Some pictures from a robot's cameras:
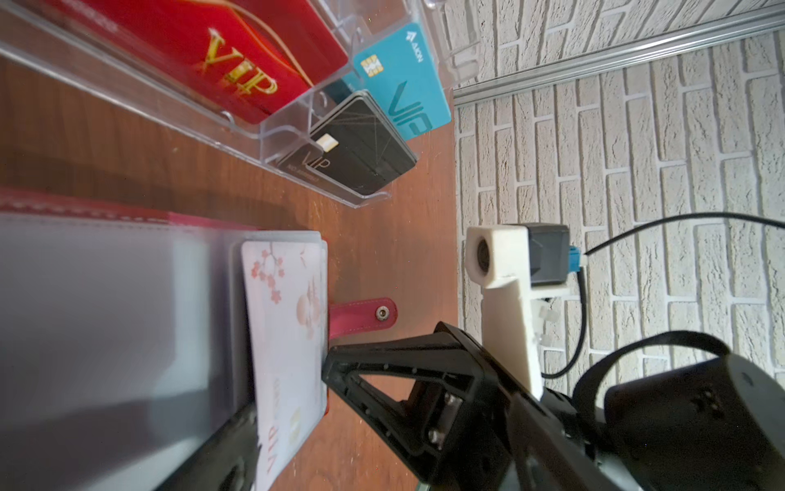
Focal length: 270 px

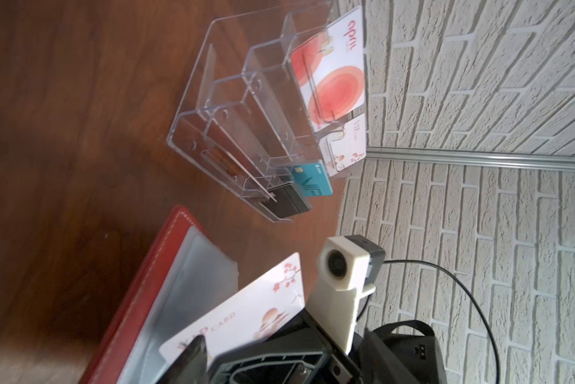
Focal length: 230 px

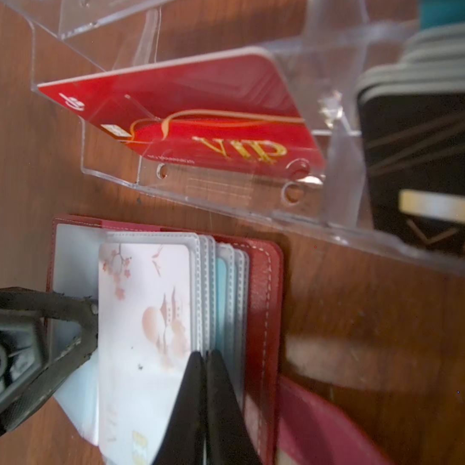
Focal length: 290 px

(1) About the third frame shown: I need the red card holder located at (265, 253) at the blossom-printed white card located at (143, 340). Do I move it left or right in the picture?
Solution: left
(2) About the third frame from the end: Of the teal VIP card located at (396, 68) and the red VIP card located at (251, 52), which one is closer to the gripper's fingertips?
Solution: red VIP card
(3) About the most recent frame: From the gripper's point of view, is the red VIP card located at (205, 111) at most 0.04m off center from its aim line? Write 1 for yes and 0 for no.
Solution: 0
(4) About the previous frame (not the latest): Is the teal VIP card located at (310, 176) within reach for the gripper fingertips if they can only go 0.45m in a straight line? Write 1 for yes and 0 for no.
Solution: 1
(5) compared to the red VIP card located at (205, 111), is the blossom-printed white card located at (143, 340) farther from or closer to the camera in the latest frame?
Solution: farther
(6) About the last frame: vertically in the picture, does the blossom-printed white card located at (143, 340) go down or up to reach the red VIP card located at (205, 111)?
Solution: up
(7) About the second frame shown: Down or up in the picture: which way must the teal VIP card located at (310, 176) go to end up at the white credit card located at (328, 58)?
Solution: up
